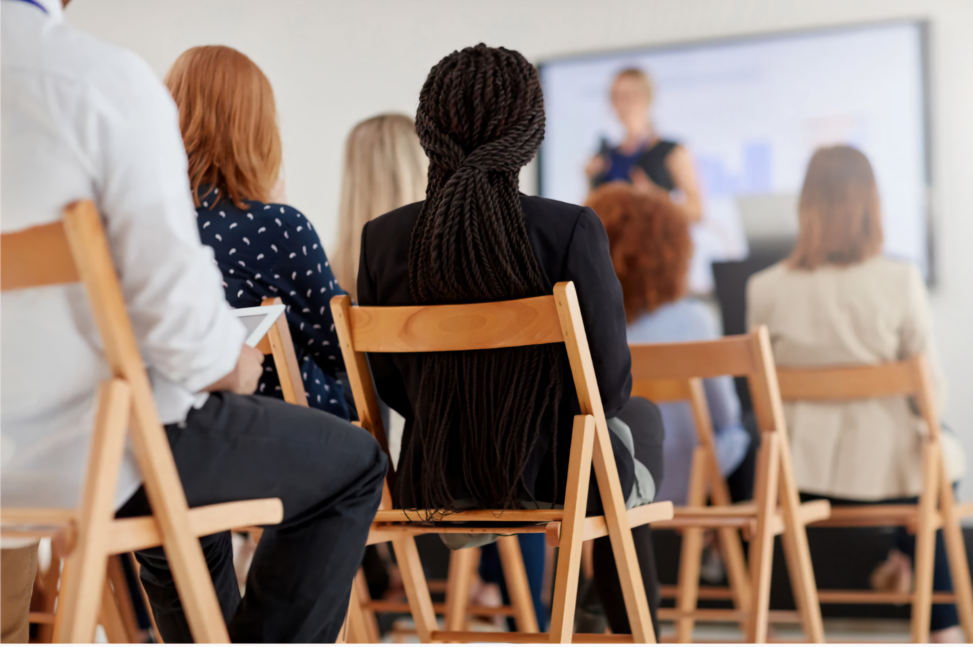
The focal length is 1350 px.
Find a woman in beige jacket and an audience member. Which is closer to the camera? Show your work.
Woman in beige jacket: pixel (841, 333), depth ≈ 339.5 cm
Audience member: pixel (489, 269), depth ≈ 231.1 cm
Comparison: 231.1 < 339.5
Closer: audience member
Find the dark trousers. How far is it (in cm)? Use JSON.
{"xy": [290, 548], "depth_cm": 208.6}
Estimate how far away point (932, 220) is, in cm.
439.3
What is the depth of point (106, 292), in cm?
185.9
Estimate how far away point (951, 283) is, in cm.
439.0
